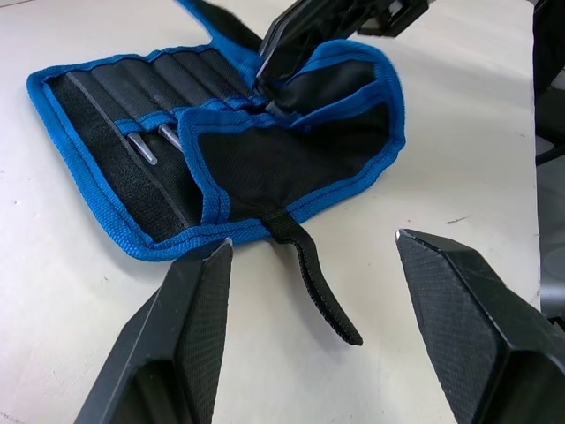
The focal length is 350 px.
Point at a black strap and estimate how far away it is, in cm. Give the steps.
Location: (285, 230)
Opposite edges: (275, 212), (360, 345)
Apparent size = √((360 − 275)² + (345 − 212)²) = 158 px
Real size ≈ 6.4 cm
Depth = focal length × real size / apparent size = 350 × 6.4 / 158 = 14.2 cm
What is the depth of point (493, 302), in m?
0.06
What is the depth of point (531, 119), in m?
0.28
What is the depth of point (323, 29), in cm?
18.2
